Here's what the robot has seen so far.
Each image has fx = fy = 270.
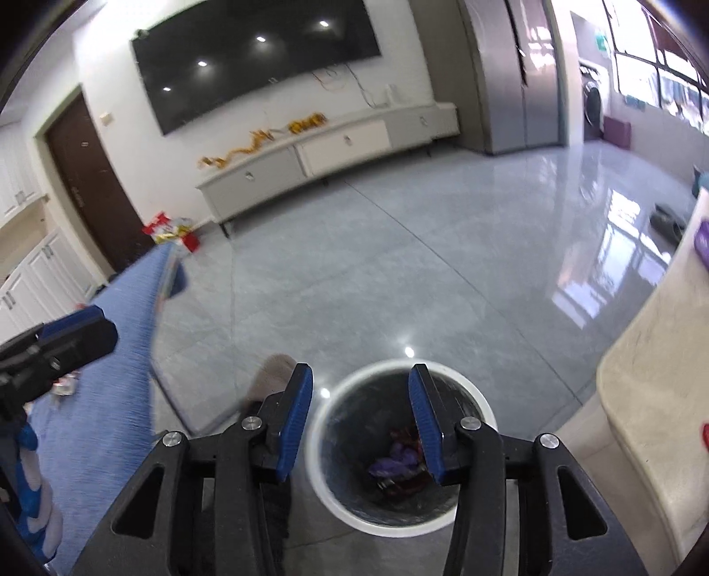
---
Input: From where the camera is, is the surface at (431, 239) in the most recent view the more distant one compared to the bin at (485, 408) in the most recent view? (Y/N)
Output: Y
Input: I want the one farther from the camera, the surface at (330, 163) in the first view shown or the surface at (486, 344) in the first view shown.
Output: the surface at (330, 163) in the first view shown
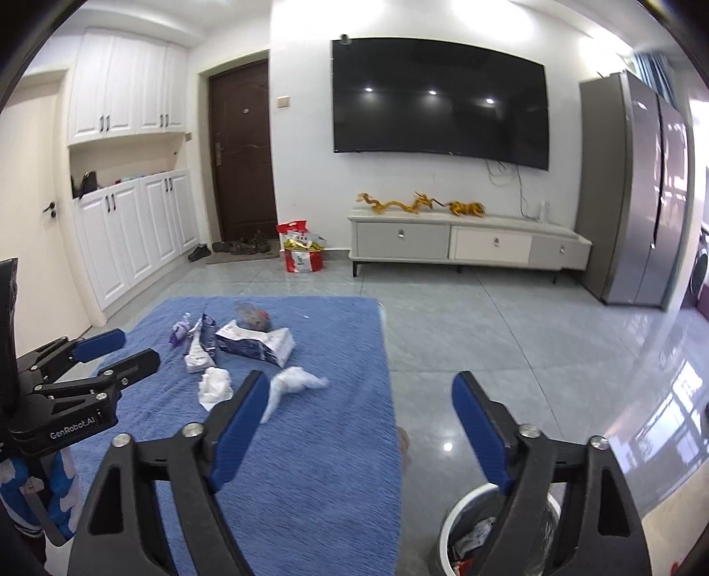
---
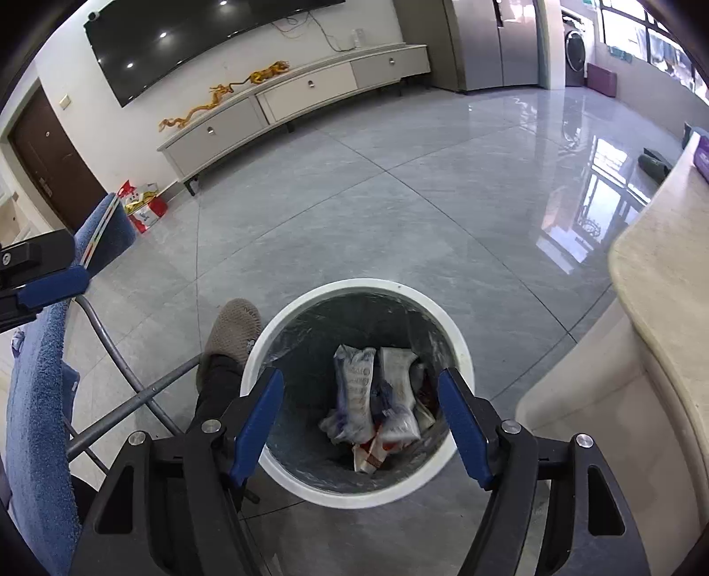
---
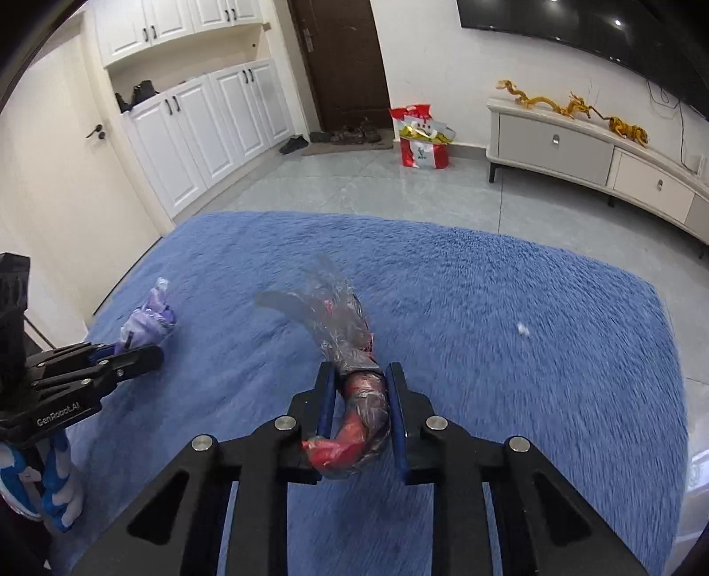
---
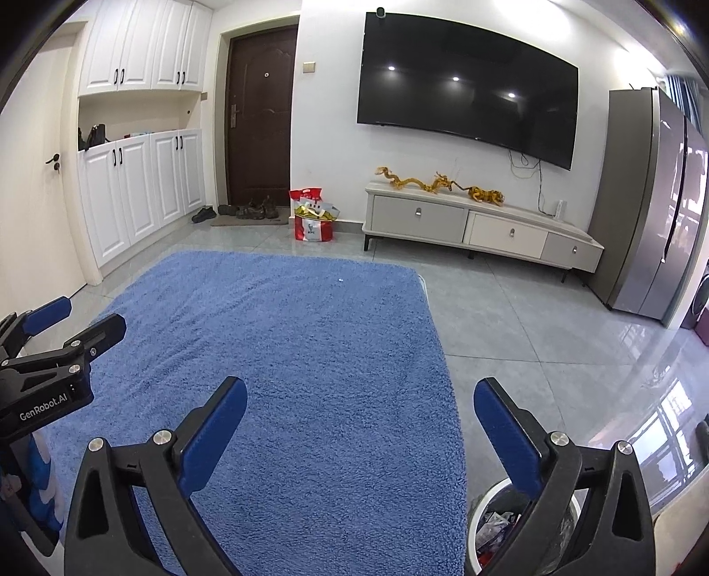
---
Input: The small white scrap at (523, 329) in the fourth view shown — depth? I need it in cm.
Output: about 13.2 cm
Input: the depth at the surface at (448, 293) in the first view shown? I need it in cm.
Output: about 80.0 cm
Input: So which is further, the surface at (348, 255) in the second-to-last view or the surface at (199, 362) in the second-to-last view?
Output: the surface at (348, 255) in the second-to-last view
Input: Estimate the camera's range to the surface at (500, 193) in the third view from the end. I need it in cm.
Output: about 71.1 cm
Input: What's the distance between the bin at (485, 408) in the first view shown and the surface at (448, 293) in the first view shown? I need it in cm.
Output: about 53.5 cm
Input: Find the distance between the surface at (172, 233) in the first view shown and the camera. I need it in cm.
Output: about 144.8 cm
